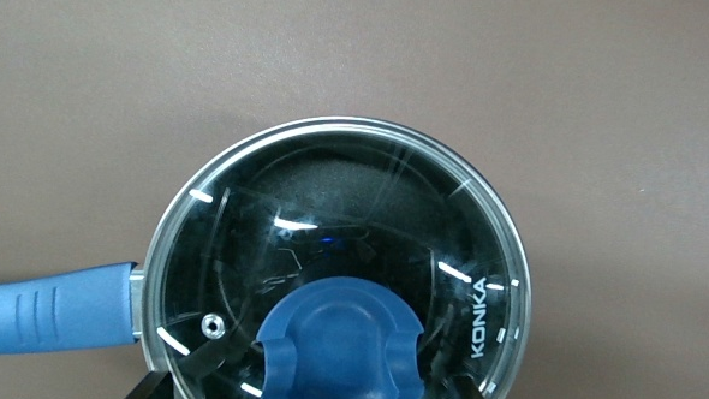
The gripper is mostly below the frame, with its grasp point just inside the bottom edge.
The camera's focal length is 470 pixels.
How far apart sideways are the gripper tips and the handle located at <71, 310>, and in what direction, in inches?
left: 4.6 in
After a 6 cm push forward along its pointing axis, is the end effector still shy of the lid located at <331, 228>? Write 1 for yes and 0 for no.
0
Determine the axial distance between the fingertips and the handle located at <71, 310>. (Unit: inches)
2.1 in
